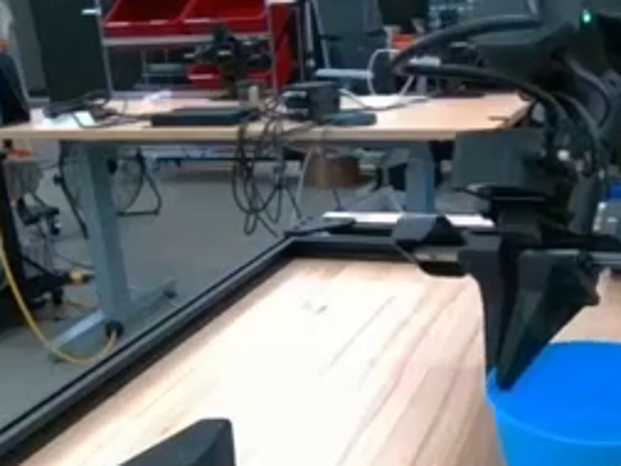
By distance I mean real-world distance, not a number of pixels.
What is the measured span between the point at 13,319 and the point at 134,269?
0.543 metres

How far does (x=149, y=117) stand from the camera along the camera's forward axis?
8.443 feet

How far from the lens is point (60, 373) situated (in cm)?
275.0

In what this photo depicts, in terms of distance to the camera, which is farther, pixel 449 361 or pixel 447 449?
pixel 449 361

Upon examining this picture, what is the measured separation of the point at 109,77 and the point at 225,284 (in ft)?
16.098

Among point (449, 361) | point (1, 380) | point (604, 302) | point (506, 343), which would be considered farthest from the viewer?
point (1, 380)

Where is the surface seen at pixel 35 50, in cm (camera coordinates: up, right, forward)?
(118.1, -179.2, 559.8)

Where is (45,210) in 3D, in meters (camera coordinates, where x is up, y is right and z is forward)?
(0.083, -1.112, 3.522)

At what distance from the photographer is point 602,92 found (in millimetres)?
446

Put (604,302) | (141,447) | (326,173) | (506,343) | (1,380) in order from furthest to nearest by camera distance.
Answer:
(326,173)
(1,380)
(604,302)
(141,447)
(506,343)

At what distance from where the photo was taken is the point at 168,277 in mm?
3391

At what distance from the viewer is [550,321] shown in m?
0.450

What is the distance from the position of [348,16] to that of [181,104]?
4.097 feet

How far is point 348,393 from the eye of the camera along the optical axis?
0.536 metres

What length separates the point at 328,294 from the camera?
2.383 feet

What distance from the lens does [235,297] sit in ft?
2.403

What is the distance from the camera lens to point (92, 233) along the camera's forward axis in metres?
3.103

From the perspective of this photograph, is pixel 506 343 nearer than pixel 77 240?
Yes

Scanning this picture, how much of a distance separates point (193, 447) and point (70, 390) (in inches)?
19.16

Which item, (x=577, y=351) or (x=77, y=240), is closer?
(x=577, y=351)

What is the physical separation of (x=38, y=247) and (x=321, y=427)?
3057 millimetres

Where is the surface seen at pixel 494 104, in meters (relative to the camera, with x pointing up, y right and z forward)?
(0.404, 0.589, 2.558)

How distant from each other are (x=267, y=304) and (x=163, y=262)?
296.1 centimetres
